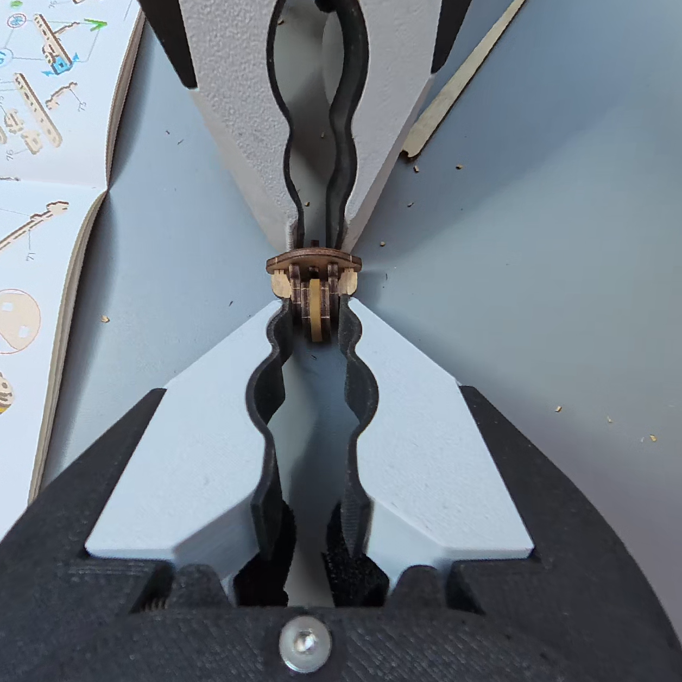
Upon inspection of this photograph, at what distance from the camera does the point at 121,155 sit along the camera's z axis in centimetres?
16.9

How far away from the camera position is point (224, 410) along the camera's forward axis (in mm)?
87

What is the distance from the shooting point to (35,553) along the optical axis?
0.202ft

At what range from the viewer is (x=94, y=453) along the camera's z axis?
0.077 meters

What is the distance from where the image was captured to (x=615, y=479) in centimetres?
14.8

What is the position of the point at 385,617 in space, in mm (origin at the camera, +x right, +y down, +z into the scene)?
(5, 33, 53)

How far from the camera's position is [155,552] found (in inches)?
2.46

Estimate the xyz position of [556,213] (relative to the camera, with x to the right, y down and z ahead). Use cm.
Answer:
(7.9, -4.8, 16.7)

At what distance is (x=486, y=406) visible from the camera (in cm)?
9.1

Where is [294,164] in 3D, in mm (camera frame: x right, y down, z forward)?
(-19, -69, 169)

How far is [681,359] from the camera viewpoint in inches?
6.18

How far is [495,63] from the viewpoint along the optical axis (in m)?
0.179
